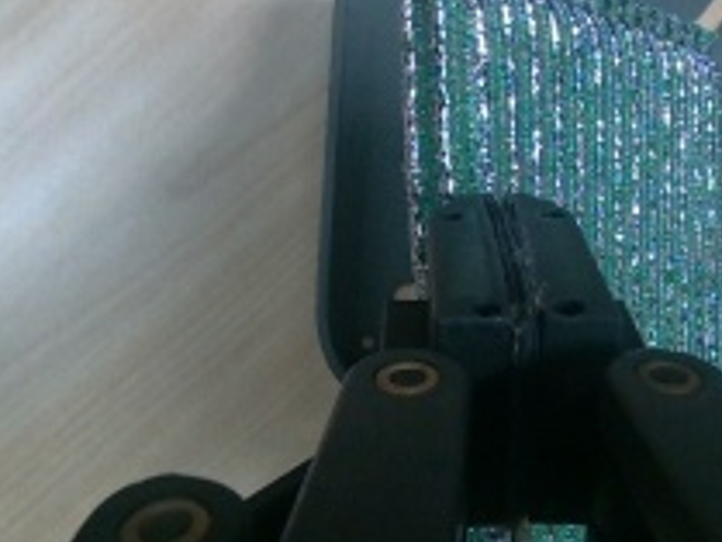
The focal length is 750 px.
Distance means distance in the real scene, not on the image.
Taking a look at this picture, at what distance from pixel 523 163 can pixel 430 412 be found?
0.270ft

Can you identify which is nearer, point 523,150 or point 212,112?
point 523,150

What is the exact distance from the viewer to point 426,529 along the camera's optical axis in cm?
5.6

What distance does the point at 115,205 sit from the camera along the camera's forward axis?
0.227 m

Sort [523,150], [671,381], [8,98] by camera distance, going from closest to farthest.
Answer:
[671,381] → [523,150] → [8,98]

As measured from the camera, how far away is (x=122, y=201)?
22.7 cm

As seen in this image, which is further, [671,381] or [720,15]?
[720,15]

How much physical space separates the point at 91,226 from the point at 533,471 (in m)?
0.177

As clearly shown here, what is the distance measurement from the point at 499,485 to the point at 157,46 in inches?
7.31

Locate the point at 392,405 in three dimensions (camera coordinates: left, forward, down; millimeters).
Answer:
(-3, 71, 13)

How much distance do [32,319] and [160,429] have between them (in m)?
0.049

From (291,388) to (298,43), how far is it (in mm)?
105

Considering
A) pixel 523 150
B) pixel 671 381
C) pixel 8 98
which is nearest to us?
pixel 671 381

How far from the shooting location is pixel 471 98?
0.432 feet

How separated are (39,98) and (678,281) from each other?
185 mm

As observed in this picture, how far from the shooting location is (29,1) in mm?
225

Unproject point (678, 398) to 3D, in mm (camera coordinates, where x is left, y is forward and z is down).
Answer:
(-30, 69, 12)

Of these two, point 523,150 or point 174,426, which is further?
point 174,426

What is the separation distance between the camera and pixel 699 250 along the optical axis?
0.567 ft

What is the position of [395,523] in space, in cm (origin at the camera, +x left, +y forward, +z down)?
(-0.3, 5.7, 1.9)

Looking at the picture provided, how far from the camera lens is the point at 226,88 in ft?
0.750

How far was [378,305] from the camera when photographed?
22.9cm

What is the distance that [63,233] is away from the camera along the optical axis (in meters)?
0.226
